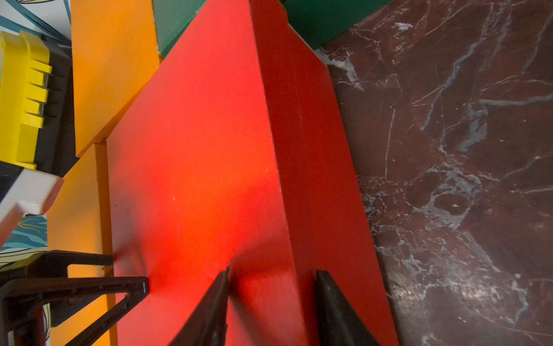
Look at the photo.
Operator: Point to the marble-patterned table, then give the depth in cm.
Robot: [448, 150], 15.9 cm
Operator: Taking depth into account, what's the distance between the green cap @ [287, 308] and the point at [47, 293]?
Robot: no green cap visible
Operator: What's the distance between the point at [166, 46] and the point at [97, 137]?
Robot: about 17.7 cm
